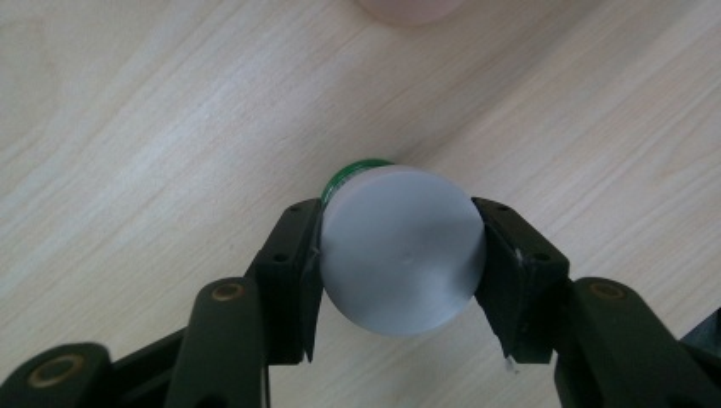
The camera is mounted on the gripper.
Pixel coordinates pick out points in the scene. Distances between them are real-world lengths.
what is distance between pixel (293, 252) and pixel (601, 237) Answer: 14.0 cm
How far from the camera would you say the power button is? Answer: I don't see a power button.
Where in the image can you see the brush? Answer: I don't see the brush anywhere in the frame.
Find the round white cap and give the pixel. Answer: (400, 255)
Determine whether pixel (148, 39) is positioned at a distance of less than 8 cm from the camera. Yes or no? Answer: No
